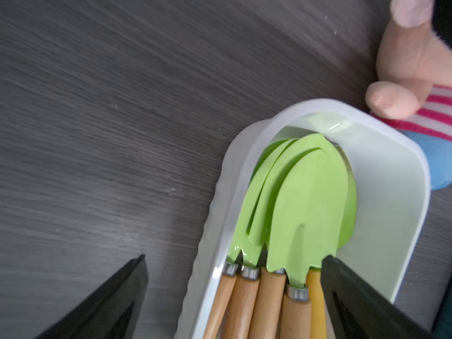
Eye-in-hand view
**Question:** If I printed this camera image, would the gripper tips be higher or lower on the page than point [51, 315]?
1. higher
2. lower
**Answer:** 1

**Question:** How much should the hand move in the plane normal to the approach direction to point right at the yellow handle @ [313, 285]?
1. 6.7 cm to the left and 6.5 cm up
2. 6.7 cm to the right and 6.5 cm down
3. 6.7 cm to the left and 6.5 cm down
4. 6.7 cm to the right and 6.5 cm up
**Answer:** 2

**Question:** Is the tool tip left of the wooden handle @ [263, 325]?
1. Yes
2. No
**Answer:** 1

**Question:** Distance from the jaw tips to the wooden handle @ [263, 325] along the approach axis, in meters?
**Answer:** 0.014 m

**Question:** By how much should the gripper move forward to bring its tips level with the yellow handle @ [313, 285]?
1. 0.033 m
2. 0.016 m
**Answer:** 1

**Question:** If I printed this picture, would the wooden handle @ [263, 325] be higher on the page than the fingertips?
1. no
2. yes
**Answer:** 1

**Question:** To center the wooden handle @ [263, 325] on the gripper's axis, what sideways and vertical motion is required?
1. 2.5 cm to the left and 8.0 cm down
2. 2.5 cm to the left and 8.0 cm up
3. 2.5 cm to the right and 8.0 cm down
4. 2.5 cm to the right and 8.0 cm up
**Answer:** 3

